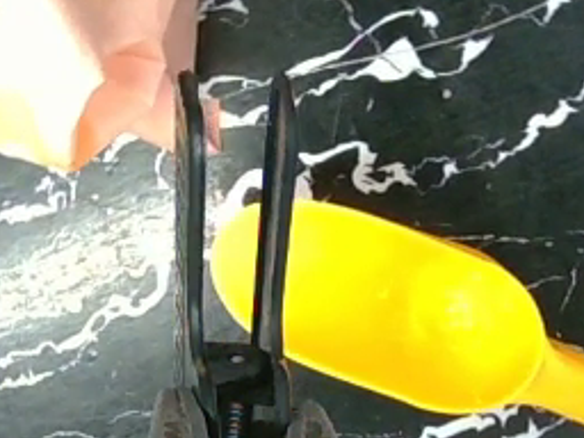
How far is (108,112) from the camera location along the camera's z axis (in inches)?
8.26

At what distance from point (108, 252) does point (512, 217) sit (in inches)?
6.26

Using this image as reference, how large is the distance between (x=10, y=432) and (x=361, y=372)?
151mm

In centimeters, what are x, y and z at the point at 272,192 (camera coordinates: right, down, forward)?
(-0.3, -0.4, 13.6)

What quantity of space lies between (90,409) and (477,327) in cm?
15.8

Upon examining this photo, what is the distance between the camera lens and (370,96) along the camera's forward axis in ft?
1.141

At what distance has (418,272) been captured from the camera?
33.2cm

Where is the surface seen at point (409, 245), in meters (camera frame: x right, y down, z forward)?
(0.040, 0.010, 0.309)

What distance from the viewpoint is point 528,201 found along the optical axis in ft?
1.156

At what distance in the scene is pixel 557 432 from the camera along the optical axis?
0.361 metres

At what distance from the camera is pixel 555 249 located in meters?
0.354

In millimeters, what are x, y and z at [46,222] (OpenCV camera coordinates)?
(-96, 2, 351)

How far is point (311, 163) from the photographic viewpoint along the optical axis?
350 mm

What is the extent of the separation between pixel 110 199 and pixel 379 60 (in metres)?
0.116

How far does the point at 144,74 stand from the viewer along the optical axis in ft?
0.768

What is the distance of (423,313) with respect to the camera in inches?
13.41

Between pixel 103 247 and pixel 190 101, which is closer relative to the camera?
pixel 190 101

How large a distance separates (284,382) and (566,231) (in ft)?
0.798

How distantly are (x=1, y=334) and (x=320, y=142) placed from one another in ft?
0.488
